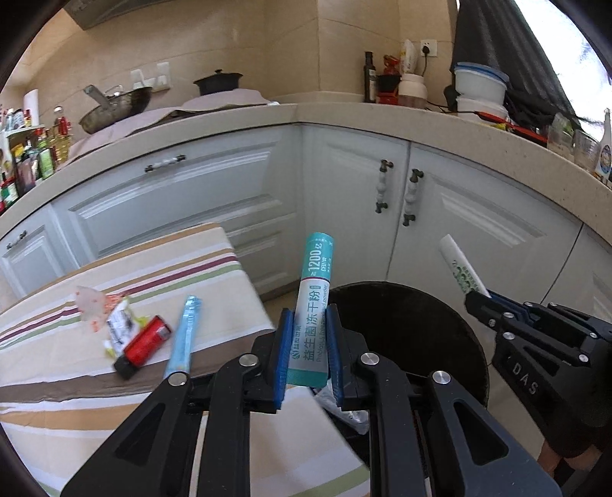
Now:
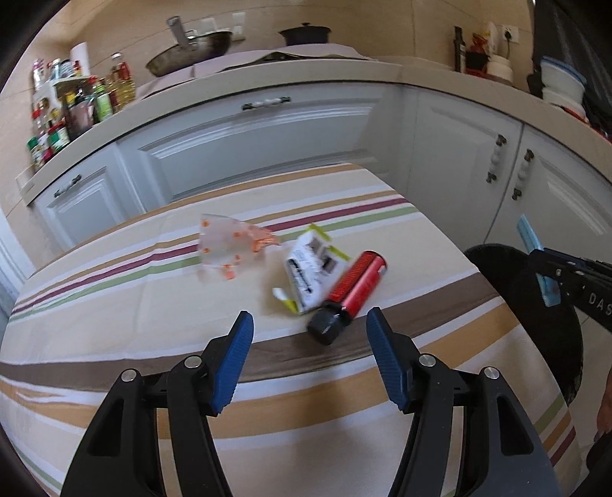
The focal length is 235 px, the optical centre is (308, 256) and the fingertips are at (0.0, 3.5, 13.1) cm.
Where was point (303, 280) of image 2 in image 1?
[115, 335]
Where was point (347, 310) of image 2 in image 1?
[129, 359]
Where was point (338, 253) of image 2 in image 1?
[134, 318]
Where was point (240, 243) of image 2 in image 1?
[97, 307]
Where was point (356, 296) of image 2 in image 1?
[138, 349]
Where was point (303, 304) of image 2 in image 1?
[116, 351]
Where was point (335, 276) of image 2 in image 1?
[134, 333]
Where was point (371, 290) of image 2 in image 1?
[159, 344]
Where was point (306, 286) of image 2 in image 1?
[117, 340]
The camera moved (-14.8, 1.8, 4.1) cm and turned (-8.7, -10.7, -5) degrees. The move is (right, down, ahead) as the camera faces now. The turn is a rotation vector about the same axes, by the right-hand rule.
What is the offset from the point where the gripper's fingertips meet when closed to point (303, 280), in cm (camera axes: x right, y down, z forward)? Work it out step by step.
Match in image 1: (115, 335)
Lens distortion: too large to triangulate
Depth by eye ≈ 15.1 cm
Right of the camera = (x - centre x) × depth / focal length = (303 - 308) × 15.1 / 235 = -0.3 cm
Down from the camera = (y - centre y) × depth / focal length = (280 - 256) × 15.1 / 235 = 1.5 cm
Offset = (right, down, depth) - fingertips = (-0.3, 1.5, 15.1) - (0.0, 3.5, 13.1) = (-0.3, -2.0, 2.0) cm
Is that point where the fingertips would close? no
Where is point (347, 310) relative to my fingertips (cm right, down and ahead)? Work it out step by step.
Match in image 1: (129, 359)
Lens distortion: too large to triangulate
Depth by eye ≈ 13.5 cm
Right of the camera = (x - centre x) × depth / focal length = (347 - 308) × 13.5 / 235 = 2.2 cm
Down from the camera = (y - centre y) × depth / focal length = (310 - 256) × 13.5 / 235 = 3.1 cm
Offset = (right, down, depth) - fingertips = (2.2, 3.1, 13.5) - (0.0, 3.5, 13.1) = (2.2, -0.4, 0.4) cm
Is that point where the fingertips would close? maybe
